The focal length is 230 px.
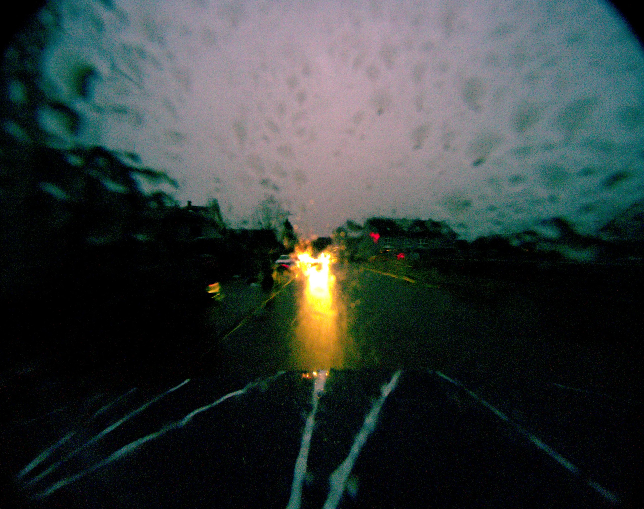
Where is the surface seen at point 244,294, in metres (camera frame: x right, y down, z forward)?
(-3.41, 1.63, 9.74)

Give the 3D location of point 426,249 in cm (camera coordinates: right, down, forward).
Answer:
(2381, -162, 5222)

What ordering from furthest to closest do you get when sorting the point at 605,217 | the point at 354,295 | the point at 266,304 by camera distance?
the point at 605,217 > the point at 354,295 > the point at 266,304

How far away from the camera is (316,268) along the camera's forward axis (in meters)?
26.9

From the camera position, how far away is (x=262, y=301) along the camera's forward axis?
836 centimetres

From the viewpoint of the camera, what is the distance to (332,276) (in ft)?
57.1

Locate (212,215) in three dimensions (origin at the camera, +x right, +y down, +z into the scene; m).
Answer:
(-18.13, -6.85, 36.92)

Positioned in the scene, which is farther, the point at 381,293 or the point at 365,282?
the point at 365,282

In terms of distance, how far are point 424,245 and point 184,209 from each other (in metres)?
52.6

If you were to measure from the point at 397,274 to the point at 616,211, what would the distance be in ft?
45.0

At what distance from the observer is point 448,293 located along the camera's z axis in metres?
8.39

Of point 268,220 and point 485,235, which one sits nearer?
point 268,220

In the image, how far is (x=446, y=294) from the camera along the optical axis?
8360 mm

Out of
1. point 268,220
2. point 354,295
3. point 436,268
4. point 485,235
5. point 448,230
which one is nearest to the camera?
point 354,295

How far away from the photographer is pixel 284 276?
17.1 m

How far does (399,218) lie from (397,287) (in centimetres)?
5532

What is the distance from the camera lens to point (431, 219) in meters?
63.1

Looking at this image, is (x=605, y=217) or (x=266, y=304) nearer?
(x=266, y=304)

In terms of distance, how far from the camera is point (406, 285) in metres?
11.1

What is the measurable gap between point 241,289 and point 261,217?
4558 millimetres

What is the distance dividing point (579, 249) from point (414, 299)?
28.7 metres

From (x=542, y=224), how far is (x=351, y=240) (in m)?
33.8

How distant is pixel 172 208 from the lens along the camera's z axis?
3792 centimetres
